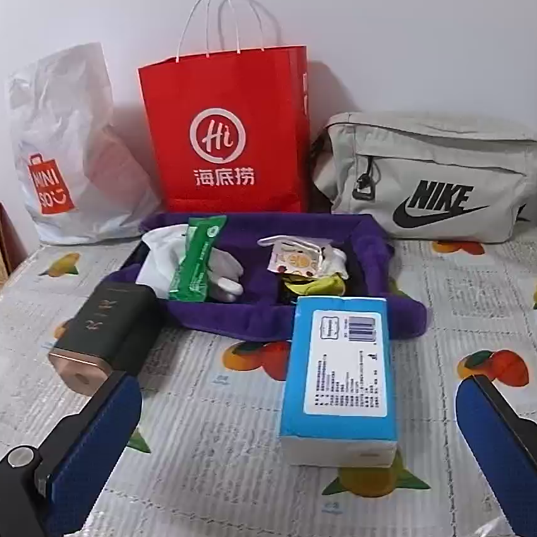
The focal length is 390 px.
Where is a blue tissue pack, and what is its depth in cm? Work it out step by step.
Location: (342, 379)
Edges: (285, 382), (393, 382)
Span in pixels = 393 - 285 = 108 px
Real span ≈ 8.8 cm
Distance from the camera = focal length · real span / span in pixels = 390 · 8.8 / 108 = 31.8 cm
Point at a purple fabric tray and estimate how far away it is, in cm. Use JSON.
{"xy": [253, 319], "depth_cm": 40.9}
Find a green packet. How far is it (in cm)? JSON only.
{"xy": [197, 259], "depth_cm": 45.5}
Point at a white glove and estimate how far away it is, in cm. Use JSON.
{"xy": [164, 263], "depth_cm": 46.0}
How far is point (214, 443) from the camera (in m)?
0.319
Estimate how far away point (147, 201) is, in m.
0.610
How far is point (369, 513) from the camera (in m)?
0.259
